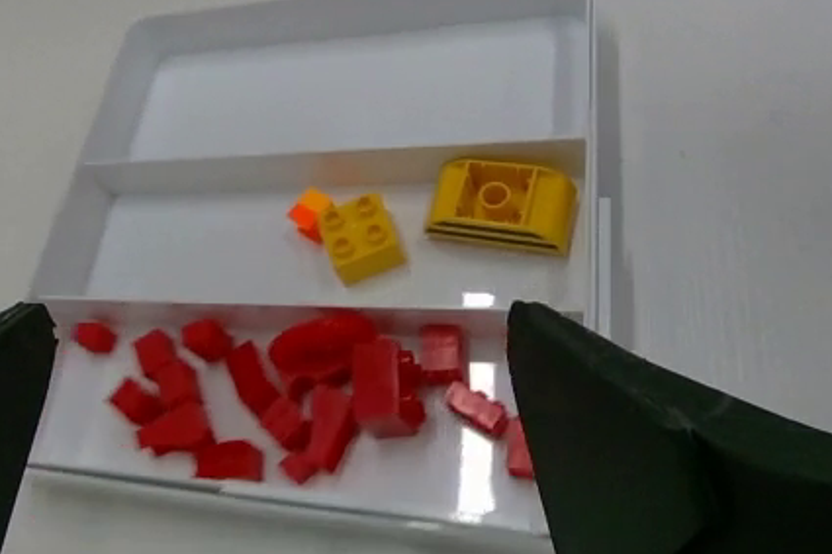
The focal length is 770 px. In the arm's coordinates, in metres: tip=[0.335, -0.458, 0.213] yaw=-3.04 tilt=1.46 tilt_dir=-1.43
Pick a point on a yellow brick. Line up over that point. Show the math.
Yellow brick: at (357, 230)
Spot straight below the gripper: (440, 508)
Offset right in the picture: about -0.026 m
Offset up in the picture: about 0.124 m
Picture right, in the arm's axes = (cos(yaw), sin(yaw)) = (cos(-3.04), sin(-3.04)) = (-0.995, -0.101)
Picture up, in the arm's axes = (-sin(yaw), cos(yaw)) = (0.101, -0.995)
Move = offset right * picture right + offset up * picture up = -0.026 * (-0.995, -0.101) + 0.124 * (0.101, -0.995) = (0.038, -0.121) m
Target = tip + move = (0.335, -0.458) + (0.038, -0.121) = (0.373, -0.579) m
Length of the move = sqrt(0.038^2 + (-0.121)^2) = 0.127 m
Lined up before the move (within 0.02 m)? 0.127 >= 0.02, so no
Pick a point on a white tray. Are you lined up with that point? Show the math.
White tray: at (347, 89)
Spot straight below the gripper: (440, 508)
Offset right in the picture: about -0.031 m
Offset up in the picture: about 0.227 m
Picture right, in the arm's axes = (cos(yaw), sin(yaw)) = (cos(-3.04), sin(-3.04)) = (-0.995, -0.101)
Picture up, in the arm's axes = (-sin(yaw), cos(yaw)) = (0.101, -0.995)
Move = offset right * picture right + offset up * picture up = -0.031 * (-0.995, -0.101) + 0.227 * (0.101, -0.995) = (0.054, -0.223) m
Target = tip + move = (0.335, -0.458) + (0.054, -0.223) = (0.389, -0.681) m
Length of the move = sqrt(0.054^2 + (-0.223)^2) = 0.229 m
Lined up (within 0.02 m)? 0.229 >= 0.02, so no
